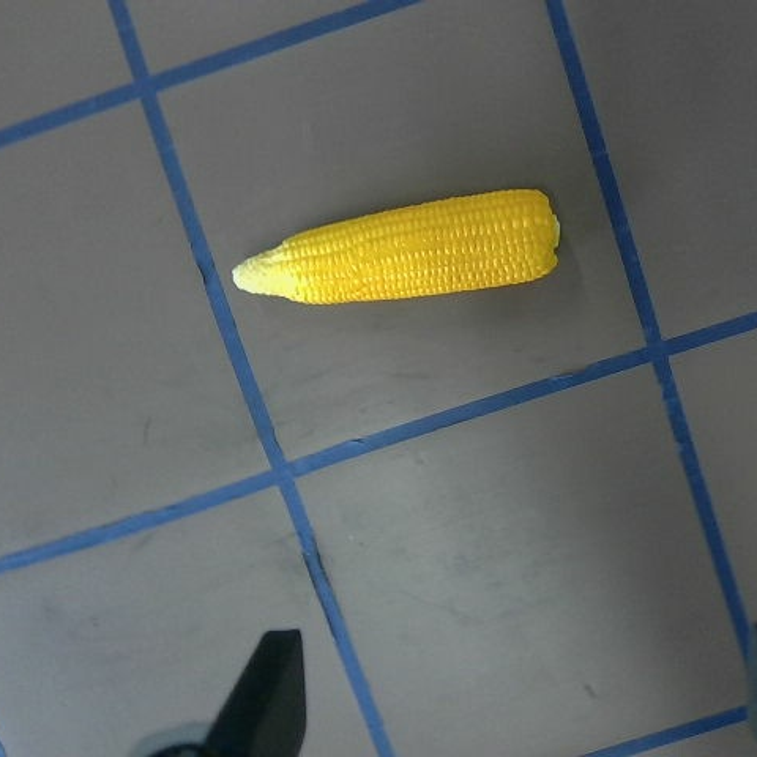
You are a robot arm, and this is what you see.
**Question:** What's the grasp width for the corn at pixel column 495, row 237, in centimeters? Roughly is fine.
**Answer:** about 5 cm

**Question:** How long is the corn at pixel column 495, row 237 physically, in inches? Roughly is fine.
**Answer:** about 7 in

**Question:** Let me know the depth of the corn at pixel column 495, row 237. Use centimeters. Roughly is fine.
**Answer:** about 38 cm

